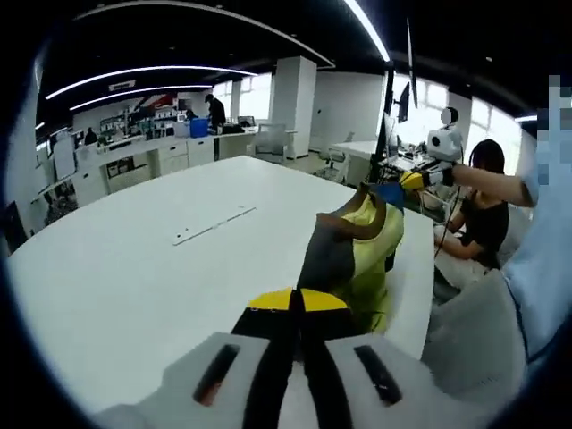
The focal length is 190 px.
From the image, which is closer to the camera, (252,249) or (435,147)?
(435,147)

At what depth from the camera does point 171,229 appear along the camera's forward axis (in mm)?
450

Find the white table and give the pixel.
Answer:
(134, 268)

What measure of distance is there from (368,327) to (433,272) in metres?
0.295

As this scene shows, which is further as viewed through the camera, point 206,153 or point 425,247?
point 206,153

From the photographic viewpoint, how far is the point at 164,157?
1759 millimetres

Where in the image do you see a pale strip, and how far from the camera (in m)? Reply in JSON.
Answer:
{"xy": [214, 224], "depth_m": 0.498}

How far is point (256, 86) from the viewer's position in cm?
505.9

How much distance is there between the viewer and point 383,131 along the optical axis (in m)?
0.904

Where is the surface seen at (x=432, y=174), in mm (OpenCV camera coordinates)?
(273, -70, 298)

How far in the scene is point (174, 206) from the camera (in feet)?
1.827

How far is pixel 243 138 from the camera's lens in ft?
9.555

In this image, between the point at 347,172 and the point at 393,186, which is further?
the point at 347,172

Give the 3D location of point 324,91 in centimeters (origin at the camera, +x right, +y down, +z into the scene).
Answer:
(83.4, -332.1, 449.3)

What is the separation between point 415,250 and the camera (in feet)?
1.535

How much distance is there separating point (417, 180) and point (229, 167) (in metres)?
0.928

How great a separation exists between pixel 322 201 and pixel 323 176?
2.642 m

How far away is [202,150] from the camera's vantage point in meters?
2.159

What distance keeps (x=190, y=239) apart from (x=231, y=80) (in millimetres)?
7146
